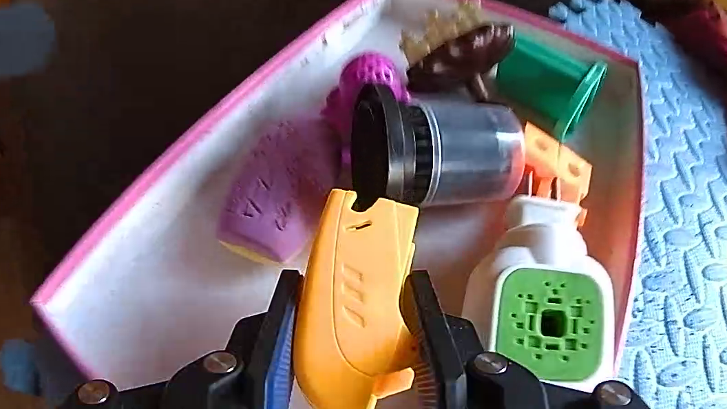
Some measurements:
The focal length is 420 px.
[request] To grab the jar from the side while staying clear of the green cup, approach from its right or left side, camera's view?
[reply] left
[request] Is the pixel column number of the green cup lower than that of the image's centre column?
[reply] no
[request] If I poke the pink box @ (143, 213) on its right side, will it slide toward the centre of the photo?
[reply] no
